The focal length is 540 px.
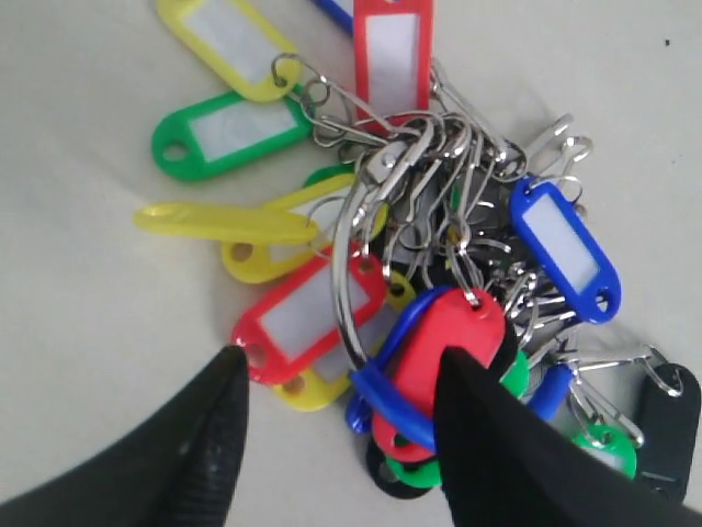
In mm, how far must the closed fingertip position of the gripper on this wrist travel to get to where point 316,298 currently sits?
28

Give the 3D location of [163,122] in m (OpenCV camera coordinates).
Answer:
(-0.051, -0.033, 0.150)

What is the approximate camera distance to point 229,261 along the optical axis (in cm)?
14.4

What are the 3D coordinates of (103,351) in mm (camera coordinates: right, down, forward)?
(-64, 29, 141)

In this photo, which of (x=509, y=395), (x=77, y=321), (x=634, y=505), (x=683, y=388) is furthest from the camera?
(x=683, y=388)

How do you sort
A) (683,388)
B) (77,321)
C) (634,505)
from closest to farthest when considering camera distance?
1. (634,505)
2. (77,321)
3. (683,388)

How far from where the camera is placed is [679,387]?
0.17 metres

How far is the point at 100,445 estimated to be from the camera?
138 millimetres

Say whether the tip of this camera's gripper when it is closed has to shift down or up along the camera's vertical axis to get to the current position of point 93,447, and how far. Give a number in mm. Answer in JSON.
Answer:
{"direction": "down", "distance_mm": 20}

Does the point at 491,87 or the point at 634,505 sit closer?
the point at 634,505

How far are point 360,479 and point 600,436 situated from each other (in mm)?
71

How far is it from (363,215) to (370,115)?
38mm

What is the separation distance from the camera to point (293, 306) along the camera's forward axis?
14.0 centimetres

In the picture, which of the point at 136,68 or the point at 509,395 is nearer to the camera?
the point at 509,395

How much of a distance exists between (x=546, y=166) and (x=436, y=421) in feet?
0.32

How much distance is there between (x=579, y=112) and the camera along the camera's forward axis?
0.18 meters

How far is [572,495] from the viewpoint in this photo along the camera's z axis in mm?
66

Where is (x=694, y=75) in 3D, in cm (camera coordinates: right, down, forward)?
(12.4, -6.0, 19.6)

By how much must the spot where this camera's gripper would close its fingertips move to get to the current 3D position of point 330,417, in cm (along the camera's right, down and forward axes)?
(-0.5, 1.8, 3.2)

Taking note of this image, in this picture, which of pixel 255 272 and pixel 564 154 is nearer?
pixel 255 272

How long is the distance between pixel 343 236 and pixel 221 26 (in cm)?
7.6

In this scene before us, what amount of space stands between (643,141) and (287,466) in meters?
0.16

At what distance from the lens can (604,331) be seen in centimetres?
17.4

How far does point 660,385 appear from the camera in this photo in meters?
0.17

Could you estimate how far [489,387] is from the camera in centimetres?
9.8

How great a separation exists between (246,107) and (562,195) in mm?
96

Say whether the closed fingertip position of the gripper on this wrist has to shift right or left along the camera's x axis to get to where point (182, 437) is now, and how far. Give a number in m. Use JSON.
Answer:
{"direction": "left", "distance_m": 0.024}
